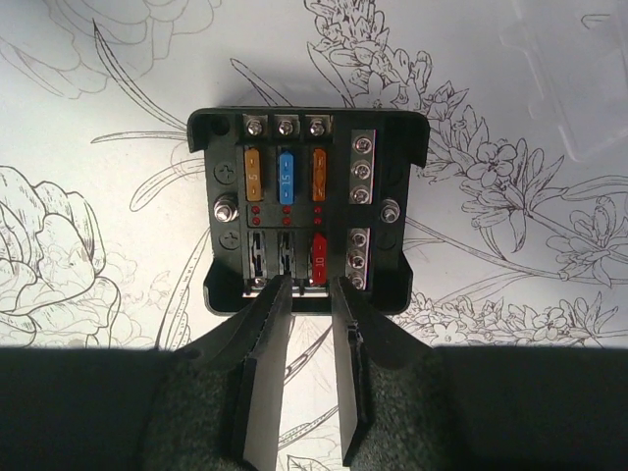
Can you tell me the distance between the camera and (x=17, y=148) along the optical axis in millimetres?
170

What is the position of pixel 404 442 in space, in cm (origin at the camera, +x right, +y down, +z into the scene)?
(1.1, 2.6, 4.9)

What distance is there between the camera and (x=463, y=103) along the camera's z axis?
16.9 centimetres

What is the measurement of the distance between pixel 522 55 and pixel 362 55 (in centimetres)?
6.8

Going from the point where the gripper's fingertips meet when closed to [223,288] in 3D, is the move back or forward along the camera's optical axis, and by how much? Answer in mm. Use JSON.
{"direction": "forward", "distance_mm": 21}

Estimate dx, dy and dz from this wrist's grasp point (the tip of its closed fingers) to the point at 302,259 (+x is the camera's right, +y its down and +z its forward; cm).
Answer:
(-0.1, -0.9, 1.8)

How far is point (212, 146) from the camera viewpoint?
0.492 feet

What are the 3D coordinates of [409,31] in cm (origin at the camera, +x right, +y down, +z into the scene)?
(3.8, -8.5, 15.8)

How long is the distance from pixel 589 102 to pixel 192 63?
0.571 ft

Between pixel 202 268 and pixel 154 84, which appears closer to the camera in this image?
pixel 154 84

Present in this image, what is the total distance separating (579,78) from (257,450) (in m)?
0.191

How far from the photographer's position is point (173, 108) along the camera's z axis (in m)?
0.166

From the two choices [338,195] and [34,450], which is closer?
[34,450]

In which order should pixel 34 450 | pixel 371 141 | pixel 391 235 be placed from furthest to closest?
pixel 391 235 → pixel 371 141 → pixel 34 450

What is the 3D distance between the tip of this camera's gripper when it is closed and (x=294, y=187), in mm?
38

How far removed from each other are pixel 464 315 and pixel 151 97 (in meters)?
0.188

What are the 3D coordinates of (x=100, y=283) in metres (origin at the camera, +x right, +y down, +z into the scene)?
(-0.110, 0.023, 0.195)

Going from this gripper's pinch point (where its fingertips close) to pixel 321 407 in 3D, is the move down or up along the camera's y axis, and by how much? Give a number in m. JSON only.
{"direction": "down", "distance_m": 0.083}

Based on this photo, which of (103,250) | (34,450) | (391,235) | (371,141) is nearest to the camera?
(34,450)

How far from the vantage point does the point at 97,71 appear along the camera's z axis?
16.0 centimetres

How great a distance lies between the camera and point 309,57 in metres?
0.160

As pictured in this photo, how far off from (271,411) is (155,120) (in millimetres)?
134

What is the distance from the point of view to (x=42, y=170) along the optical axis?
17.4 centimetres

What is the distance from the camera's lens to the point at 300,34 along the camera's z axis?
0.157 m

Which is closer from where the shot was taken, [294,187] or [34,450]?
[34,450]

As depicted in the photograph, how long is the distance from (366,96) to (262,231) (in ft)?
0.241

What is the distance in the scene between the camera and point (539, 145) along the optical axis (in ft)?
0.579
